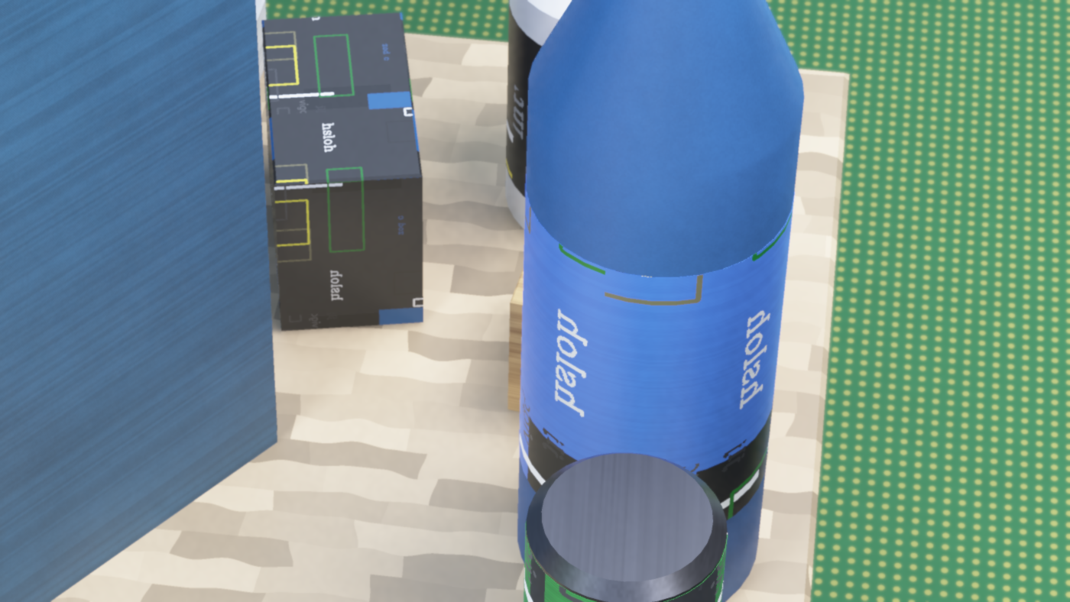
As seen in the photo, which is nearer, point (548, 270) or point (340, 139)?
point (548, 270)

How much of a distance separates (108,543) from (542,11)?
220 mm

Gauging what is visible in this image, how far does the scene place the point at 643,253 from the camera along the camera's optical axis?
0.90 metres

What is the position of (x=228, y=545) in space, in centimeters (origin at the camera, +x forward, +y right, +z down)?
(102.7, -9.6, 7.7)

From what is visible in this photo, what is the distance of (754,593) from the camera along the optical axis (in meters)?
1.02

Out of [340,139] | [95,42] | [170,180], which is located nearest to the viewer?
[95,42]

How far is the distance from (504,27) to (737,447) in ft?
4.17

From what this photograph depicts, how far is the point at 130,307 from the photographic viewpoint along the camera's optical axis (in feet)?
3.15

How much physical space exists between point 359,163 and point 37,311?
6.23 inches

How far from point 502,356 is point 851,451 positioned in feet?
2.88

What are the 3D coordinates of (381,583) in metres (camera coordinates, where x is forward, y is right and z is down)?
(1.017, -0.047, 0.088)

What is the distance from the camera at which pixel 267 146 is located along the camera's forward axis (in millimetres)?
1160

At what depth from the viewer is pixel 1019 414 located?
77.35 inches

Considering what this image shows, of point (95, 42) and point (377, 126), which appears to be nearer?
point (95, 42)

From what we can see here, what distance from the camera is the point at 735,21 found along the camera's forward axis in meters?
0.87

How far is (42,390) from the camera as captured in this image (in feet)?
3.12

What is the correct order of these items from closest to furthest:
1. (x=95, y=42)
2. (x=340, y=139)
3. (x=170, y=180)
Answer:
(x=95, y=42)
(x=170, y=180)
(x=340, y=139)

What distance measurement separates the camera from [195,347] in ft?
3.27

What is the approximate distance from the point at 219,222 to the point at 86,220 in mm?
58

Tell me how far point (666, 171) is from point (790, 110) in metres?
0.04

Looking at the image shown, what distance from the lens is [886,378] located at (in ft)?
6.51

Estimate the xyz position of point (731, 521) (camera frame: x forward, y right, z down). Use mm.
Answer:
(987, 59, 66)
